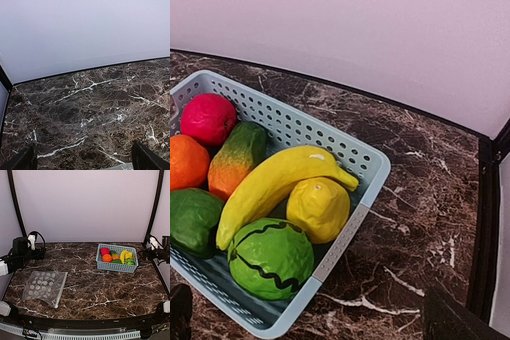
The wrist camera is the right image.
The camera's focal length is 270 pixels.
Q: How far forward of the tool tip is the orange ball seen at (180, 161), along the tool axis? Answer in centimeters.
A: Approx. 19.5 cm.
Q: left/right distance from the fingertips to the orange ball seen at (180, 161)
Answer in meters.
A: Left: 0.143 m.
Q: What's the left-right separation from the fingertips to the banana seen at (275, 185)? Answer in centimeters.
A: Left: 3.3 cm.
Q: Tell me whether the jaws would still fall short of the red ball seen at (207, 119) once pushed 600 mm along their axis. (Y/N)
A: N.
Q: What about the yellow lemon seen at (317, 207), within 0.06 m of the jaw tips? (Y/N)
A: N.
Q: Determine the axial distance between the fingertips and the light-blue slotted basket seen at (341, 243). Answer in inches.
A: Approx. 4.3 in.
